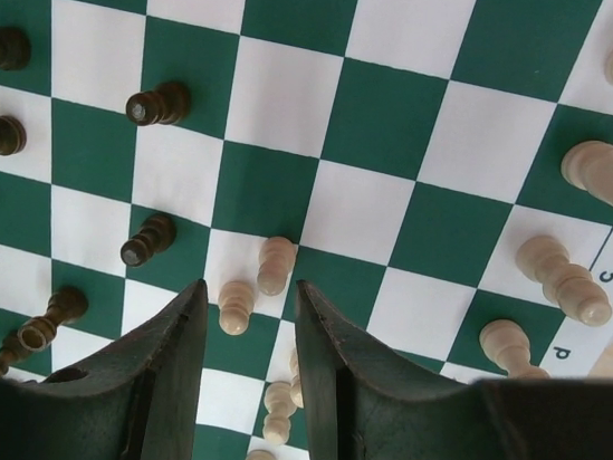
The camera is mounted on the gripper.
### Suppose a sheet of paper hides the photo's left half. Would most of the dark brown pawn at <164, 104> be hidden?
yes

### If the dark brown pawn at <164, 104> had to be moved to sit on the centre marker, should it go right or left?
right

